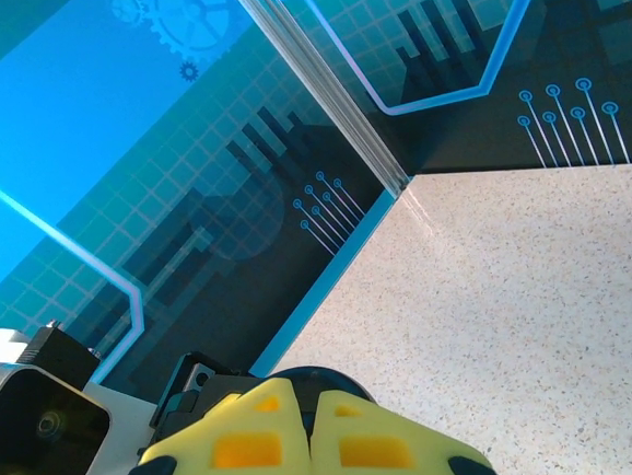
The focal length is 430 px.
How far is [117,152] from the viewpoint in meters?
0.653

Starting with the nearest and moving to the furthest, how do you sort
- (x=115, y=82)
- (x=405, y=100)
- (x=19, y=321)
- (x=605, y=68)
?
(x=605, y=68) < (x=19, y=321) < (x=115, y=82) < (x=405, y=100)

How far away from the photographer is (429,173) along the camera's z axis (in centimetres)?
84.8

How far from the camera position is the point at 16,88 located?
1.903 feet

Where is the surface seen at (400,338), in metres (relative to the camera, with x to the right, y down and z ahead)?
(0.119, 0.142, 0.599)

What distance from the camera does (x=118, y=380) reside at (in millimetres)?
678

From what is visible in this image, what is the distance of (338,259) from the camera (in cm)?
85.6

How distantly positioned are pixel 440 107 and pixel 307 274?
385 mm

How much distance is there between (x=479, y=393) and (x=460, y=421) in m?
0.038

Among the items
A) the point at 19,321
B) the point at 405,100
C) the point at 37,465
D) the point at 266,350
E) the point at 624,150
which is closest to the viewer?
the point at 37,465

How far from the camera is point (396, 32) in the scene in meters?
0.638

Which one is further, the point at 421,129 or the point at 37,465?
the point at 421,129

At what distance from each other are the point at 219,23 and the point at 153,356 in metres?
0.567

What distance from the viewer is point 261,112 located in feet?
2.527

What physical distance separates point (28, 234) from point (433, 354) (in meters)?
0.585

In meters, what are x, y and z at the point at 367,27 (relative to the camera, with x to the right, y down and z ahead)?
(0.080, -0.322, 0.667)

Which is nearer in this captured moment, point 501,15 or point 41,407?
point 41,407

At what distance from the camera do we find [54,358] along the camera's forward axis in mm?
133

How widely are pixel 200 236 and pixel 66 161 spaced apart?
23.1cm

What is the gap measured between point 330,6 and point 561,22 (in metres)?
0.338

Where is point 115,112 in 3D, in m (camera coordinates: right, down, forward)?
(-0.306, -0.191, 0.648)

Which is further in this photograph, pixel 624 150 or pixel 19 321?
pixel 19 321

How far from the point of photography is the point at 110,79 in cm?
64.1
